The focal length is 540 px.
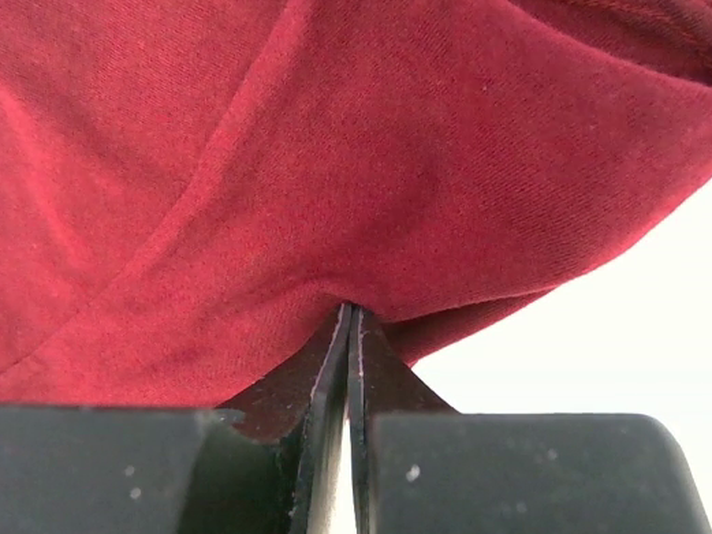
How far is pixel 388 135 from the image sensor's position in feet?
0.397

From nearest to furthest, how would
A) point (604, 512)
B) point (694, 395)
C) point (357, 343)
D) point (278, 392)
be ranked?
1. point (604, 512)
2. point (278, 392)
3. point (357, 343)
4. point (694, 395)

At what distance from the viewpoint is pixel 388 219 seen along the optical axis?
128 millimetres

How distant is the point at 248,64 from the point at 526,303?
8.6 cm

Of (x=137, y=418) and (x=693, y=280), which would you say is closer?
(x=137, y=418)

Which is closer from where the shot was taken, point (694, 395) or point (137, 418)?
point (137, 418)

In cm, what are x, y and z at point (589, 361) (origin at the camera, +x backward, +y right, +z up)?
(-13.6, 6.0, -2.4)

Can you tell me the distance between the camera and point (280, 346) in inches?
5.86

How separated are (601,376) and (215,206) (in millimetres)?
108

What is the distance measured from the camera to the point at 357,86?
0.118 metres

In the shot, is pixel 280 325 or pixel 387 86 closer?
pixel 387 86

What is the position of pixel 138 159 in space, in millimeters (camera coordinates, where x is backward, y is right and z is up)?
(-136, -55, 27)

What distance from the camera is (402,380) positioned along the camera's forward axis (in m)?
0.090

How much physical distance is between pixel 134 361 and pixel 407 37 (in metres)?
0.122

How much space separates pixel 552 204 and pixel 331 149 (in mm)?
51

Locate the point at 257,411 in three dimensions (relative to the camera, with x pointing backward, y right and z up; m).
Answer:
(-0.075, -0.014, -0.020)

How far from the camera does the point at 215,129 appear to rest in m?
0.128

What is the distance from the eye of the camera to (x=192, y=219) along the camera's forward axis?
137mm

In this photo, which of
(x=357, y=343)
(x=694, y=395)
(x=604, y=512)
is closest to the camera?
(x=604, y=512)

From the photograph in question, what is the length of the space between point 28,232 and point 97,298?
27 mm

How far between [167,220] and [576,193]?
99 mm

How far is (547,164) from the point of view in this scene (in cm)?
11.0

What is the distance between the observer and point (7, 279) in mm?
167
